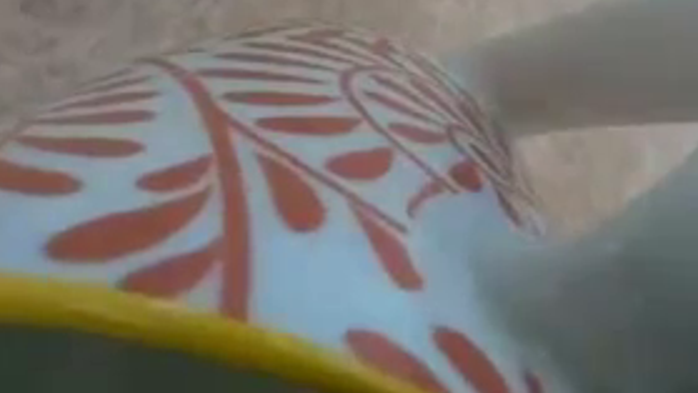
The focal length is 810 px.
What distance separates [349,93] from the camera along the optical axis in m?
0.099

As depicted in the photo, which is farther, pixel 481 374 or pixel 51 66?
pixel 51 66

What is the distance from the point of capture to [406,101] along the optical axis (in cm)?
10.5

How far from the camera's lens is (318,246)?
0.225 ft

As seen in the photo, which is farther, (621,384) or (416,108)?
(416,108)

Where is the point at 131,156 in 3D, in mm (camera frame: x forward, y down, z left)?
(76, -4, 19)

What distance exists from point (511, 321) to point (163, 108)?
0.041 meters

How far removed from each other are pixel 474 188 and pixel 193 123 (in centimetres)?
3.1

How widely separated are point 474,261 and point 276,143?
2.3 cm

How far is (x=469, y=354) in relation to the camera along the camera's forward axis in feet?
0.215

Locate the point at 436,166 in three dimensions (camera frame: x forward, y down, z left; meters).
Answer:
(0.091, -0.003, -0.010)

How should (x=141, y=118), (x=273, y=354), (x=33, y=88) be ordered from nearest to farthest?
(x=273, y=354)
(x=141, y=118)
(x=33, y=88)

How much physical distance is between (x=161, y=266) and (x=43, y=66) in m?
0.134

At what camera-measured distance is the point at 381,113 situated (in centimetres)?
9.7

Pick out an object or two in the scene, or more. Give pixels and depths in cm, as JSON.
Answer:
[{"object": "mug", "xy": [291, 236], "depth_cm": 6.8}]

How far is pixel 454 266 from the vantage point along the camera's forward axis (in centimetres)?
7.5

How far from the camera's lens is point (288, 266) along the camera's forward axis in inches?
2.56

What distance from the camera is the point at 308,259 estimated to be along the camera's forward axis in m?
0.067
